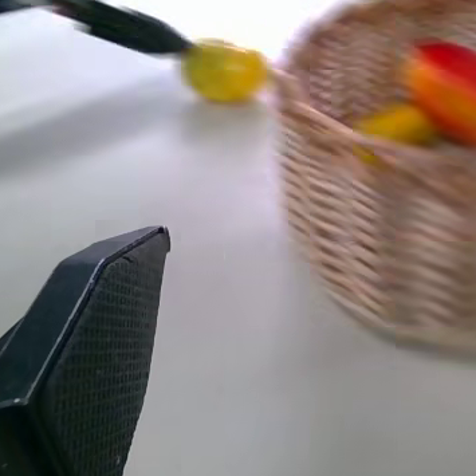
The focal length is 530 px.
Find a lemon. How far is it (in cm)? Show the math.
Location: (227, 73)
Edges: (182, 60), (261, 84)
Apparent span = sqrt((261 - 182)^2 + (84 - 60)^2) = 83 px
Physical span: about 6.2 cm
Distance from the camera = focal length * physical span / apparent span = 530 * 6.2 / 83 = 39.6 cm
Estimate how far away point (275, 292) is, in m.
0.253
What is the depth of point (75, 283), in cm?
7.0
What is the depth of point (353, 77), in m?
0.323
